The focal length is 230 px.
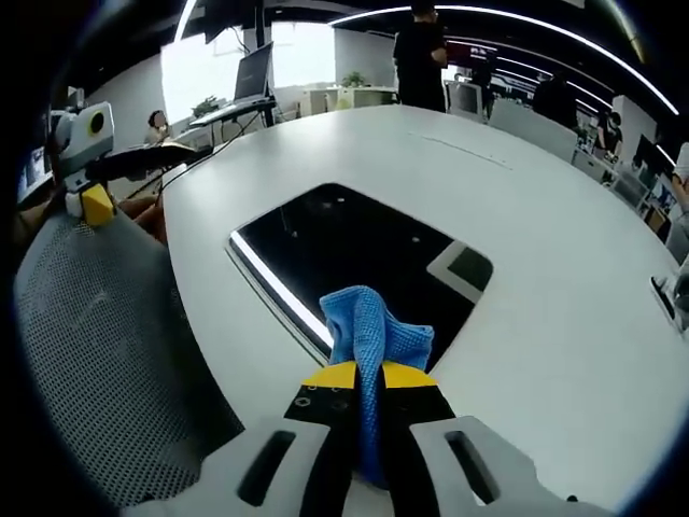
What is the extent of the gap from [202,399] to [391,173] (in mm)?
347

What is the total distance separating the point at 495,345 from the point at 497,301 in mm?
41

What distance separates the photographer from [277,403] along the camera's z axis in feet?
0.37

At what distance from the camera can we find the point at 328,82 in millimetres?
3806

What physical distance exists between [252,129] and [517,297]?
3210 millimetres

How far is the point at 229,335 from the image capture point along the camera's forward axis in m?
0.14

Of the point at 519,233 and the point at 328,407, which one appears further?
the point at 519,233

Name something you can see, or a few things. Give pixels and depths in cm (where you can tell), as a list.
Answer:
- blue cleaning cloth (371, 329): 11.4 cm
- dark rectangular mirror (345, 253)

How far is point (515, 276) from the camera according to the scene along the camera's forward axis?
176mm

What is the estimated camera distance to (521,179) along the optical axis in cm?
34.7

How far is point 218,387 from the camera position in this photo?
0.12 meters

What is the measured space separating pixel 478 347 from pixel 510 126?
3.636 feet

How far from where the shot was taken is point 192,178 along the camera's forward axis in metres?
0.39

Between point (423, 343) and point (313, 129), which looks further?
point (313, 129)

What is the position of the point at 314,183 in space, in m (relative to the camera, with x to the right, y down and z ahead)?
(-0.060, -0.108, 0.299)

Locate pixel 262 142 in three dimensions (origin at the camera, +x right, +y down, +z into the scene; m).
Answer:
(-0.254, -0.315, 0.504)

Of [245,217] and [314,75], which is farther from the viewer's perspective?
[314,75]

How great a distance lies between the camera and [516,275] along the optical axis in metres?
0.18
